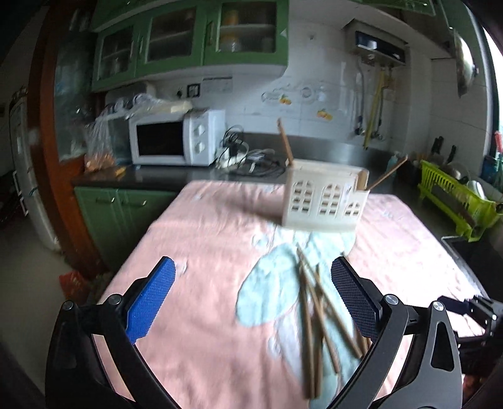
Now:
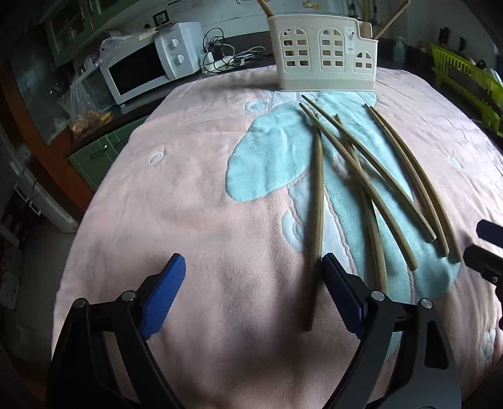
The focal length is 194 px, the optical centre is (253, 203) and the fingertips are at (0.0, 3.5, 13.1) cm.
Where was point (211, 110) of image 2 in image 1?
[225, 234]
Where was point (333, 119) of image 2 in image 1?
[313, 270]
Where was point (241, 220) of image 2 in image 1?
[244, 337]
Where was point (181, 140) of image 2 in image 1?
[201, 259]
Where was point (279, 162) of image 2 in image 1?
[271, 302]
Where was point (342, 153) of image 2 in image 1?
[313, 301]
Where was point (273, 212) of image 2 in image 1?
[264, 335]
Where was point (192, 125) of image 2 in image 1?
[210, 248]
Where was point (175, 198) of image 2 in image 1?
[200, 312]
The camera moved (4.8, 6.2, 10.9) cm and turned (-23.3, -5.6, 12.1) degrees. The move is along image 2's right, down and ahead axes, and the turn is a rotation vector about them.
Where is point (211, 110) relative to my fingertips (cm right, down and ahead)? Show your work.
Same point in image 1: (225, 234)
Lens distortion: too large to triangulate
Depth by eye: about 29.3 cm
Right of the camera: about -7.0 cm
Down from the camera: about -15.6 cm
Offset = (right, down, depth) - fingertips = (-7.0, -15.6, 29.3) - (0.0, 3.5, 13.1) = (-7.0, -19.1, 16.2) cm
Between the fingers? no
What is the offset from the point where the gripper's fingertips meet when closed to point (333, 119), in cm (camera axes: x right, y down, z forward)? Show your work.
Same point in image 1: (313, 270)
Lens distortion: too large to triangulate
Depth by eye: about 20.0 cm
Right of the camera: about 9.4 cm
Down from the camera: about -9.9 cm
Offset = (right, down, depth) - fingertips = (9.4, -9.9, 20.0) - (0.0, 3.5, 13.1) = (9.4, -13.4, 6.9) cm
Between the fingers? no
